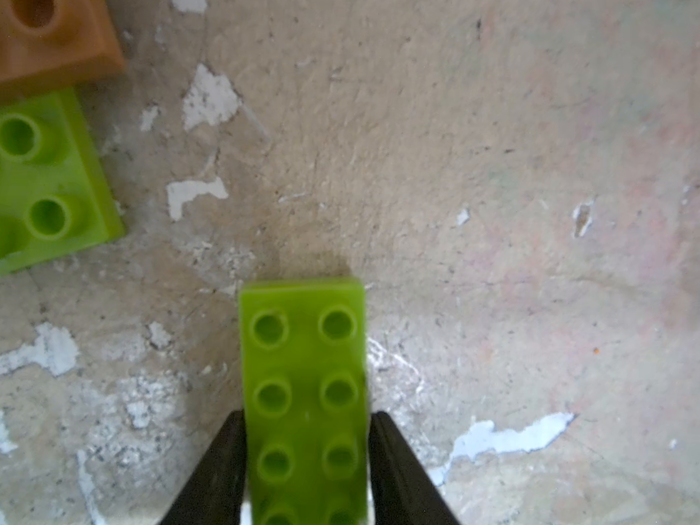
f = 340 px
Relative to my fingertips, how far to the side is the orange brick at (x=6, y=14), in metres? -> 0.054 metres left.
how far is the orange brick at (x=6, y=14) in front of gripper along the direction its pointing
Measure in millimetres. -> Around 7 millimetres.
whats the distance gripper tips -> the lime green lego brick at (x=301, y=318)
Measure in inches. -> Around 1.4 inches.
